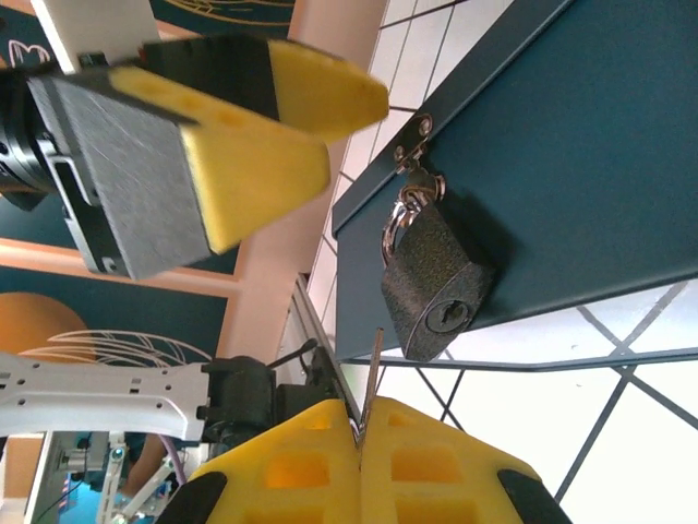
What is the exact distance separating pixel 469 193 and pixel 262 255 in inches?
25.46

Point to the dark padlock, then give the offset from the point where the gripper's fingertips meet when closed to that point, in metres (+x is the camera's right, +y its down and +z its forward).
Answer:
(436, 286), offset (0.018, -0.030, 0.007)

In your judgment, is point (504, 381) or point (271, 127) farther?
point (504, 381)

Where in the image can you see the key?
[372,377]

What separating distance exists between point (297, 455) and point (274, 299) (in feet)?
2.34

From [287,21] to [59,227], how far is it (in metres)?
0.45

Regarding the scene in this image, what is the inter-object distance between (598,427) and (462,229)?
15.3 cm

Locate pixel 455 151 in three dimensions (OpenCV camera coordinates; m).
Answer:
(0.030, -0.033, 0.122)

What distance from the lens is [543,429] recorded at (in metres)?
0.23

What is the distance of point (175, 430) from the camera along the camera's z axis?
41.0cm

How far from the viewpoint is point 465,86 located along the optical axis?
118 millimetres

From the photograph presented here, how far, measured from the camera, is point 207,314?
29.49 inches

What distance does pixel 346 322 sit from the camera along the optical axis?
181mm

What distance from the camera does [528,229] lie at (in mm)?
92

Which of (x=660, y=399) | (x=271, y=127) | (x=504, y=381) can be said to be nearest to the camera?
(x=271, y=127)

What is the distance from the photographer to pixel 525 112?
0.10m

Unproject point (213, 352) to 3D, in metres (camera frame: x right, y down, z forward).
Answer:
(-0.245, 0.154, 0.778)

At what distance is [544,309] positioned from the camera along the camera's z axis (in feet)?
0.28

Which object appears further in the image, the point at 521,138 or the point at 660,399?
the point at 660,399
